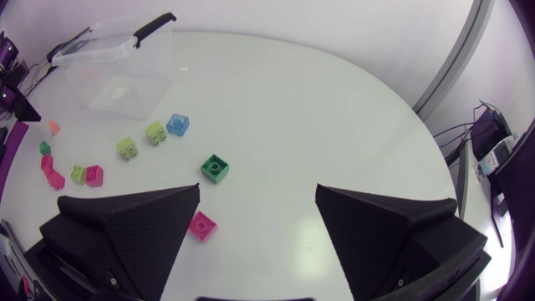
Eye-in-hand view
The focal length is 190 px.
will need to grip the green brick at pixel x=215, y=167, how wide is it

approx. 3.7 cm

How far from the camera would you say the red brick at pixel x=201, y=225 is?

approx. 23.0 cm

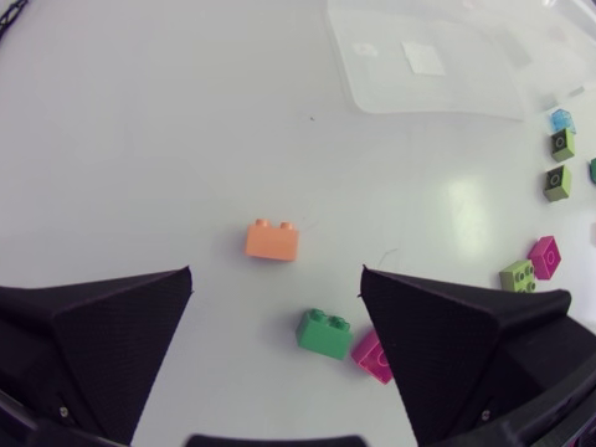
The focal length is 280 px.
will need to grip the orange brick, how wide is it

approx. 2.0 cm

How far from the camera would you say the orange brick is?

approx. 17.0 cm

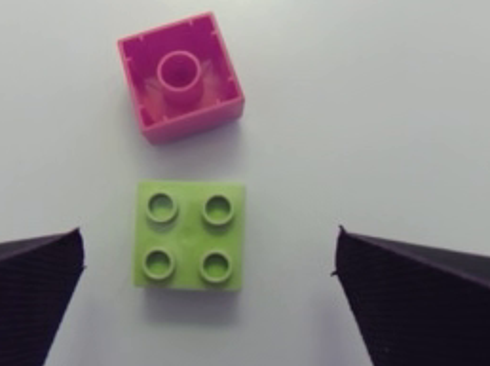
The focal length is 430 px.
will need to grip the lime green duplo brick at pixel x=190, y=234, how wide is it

approx. 3.0 cm

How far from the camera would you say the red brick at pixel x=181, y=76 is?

approx. 13.5 cm

